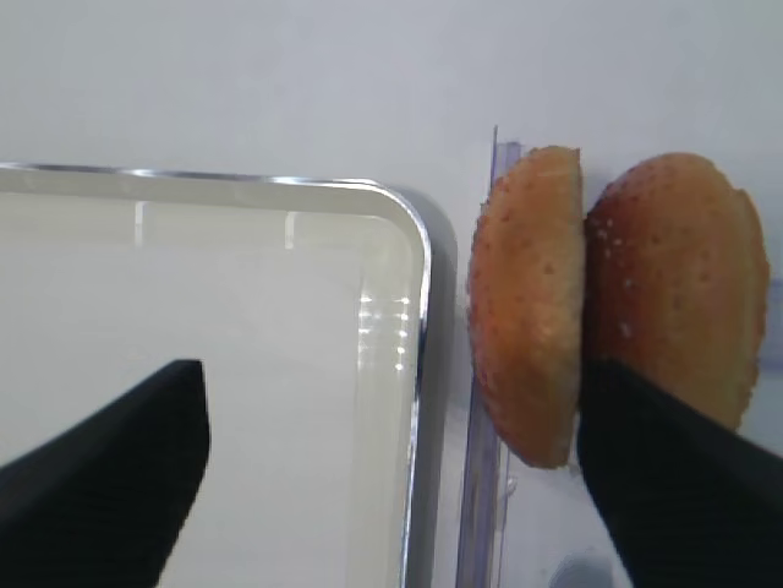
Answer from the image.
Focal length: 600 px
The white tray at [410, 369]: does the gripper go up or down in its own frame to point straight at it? down
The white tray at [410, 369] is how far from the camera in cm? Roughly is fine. 25
